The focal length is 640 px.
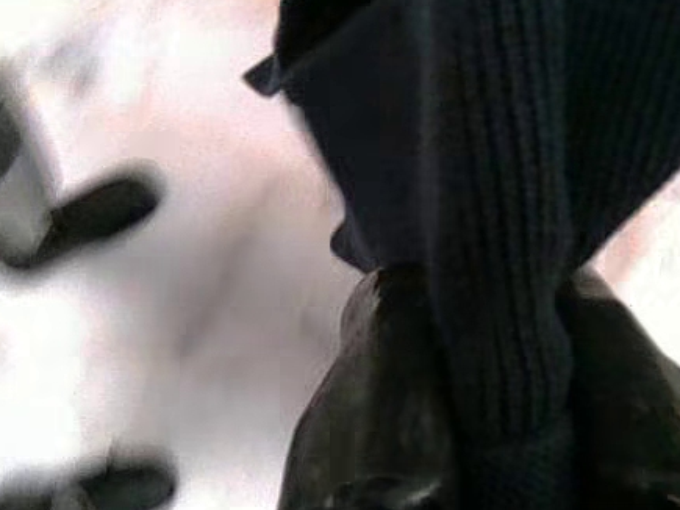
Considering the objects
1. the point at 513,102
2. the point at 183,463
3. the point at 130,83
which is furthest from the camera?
the point at 130,83

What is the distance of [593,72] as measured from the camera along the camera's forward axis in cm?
6.3

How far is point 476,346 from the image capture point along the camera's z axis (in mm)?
62

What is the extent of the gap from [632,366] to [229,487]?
653mm

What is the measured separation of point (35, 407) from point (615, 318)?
707 millimetres

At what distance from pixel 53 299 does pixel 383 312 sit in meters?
0.697

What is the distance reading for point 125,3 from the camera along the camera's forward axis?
0.810 m

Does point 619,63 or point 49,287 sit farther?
point 49,287

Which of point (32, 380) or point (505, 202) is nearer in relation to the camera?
point (505, 202)

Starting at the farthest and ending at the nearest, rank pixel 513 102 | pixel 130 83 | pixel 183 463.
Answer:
pixel 130 83
pixel 183 463
pixel 513 102

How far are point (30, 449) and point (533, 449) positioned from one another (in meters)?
0.705

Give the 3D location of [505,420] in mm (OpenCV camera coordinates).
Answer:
(16, 16, 62)

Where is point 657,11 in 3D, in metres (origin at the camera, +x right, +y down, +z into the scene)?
(0.031, -0.024, 0.060)

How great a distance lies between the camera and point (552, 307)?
2.38 inches

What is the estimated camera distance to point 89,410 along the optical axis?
0.669 meters

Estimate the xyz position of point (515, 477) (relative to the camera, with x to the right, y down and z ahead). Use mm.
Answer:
(17, 22, 62)

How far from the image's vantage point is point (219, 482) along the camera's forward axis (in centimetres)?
65.8

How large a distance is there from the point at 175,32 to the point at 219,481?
21.13 inches

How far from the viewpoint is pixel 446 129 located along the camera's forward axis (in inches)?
2.32

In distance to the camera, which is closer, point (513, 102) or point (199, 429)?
point (513, 102)

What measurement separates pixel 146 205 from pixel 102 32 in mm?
253

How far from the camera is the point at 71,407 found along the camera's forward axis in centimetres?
66.9

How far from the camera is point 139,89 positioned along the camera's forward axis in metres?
0.784
